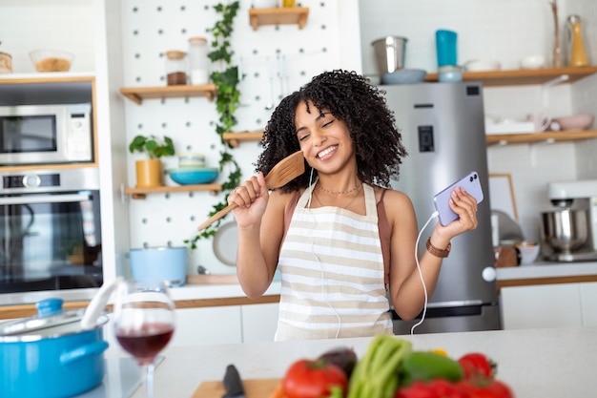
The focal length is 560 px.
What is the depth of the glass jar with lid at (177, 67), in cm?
295.9
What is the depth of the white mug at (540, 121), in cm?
319.3
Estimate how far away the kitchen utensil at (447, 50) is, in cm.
315.8
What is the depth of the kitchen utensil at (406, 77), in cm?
283.8
